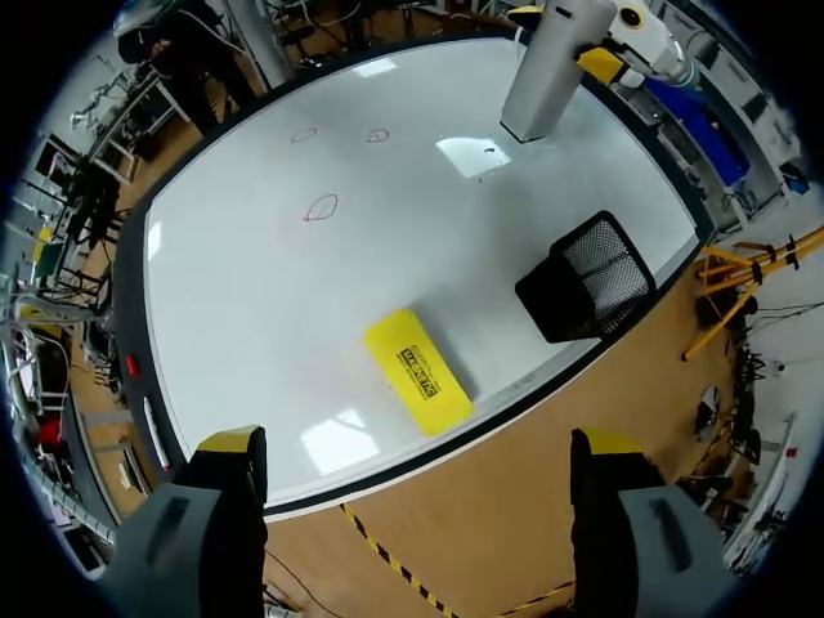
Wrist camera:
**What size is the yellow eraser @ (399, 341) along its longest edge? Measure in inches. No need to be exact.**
4

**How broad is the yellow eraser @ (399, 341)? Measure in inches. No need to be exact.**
2

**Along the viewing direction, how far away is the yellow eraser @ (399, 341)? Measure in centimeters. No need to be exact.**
23

